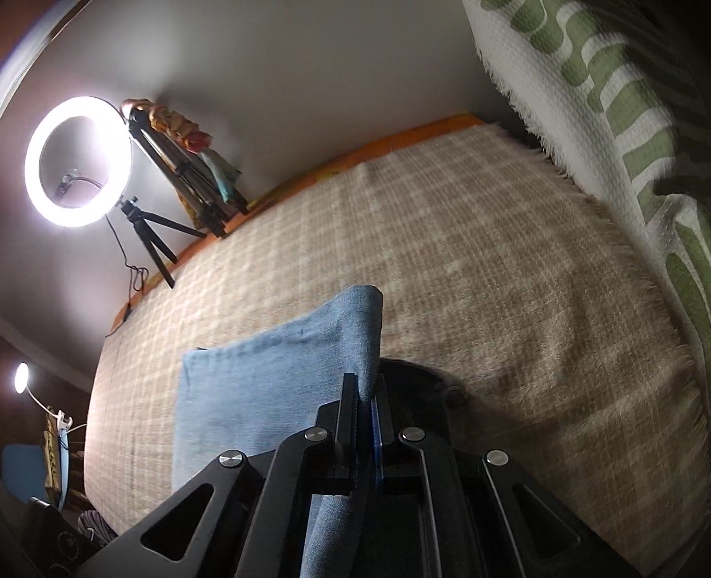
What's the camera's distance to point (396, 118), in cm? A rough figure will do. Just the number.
39
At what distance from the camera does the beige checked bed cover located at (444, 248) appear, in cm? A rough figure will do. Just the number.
24
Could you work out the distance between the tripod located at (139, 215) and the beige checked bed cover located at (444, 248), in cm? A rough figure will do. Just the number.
55
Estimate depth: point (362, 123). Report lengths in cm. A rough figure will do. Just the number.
40
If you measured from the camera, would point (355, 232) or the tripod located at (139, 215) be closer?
point (355, 232)
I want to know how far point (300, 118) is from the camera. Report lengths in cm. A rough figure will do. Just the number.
38
